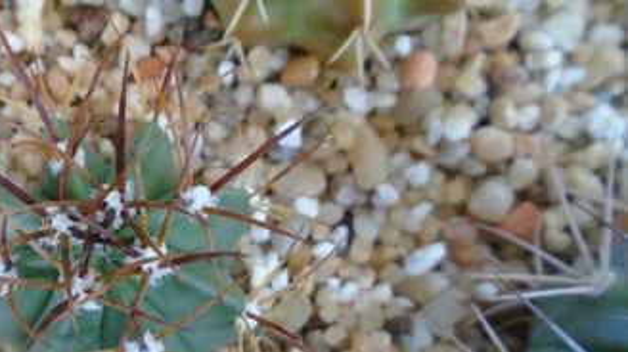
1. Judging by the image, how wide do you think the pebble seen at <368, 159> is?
7 mm
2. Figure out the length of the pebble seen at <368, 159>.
12 mm
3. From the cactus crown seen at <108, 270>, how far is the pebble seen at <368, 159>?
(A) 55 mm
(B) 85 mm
B
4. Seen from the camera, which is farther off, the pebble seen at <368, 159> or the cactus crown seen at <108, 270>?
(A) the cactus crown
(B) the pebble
B
